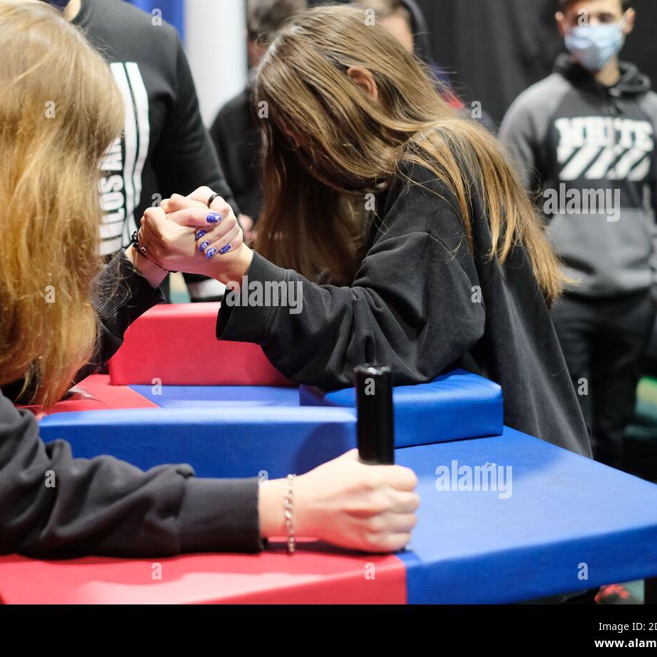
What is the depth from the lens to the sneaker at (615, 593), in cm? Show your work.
Edge pixels: (594, 599), (641, 600)
Physical size across the line of sight ~ 12.8 cm
Apparent size = sqrt((641 - 594)**2 + (600 - 599)**2) = 47 px
Focal length ~ 930 px
Depth = focal length * physical size / apparent size = 930 * 12.8 / 47 = 253.3 cm
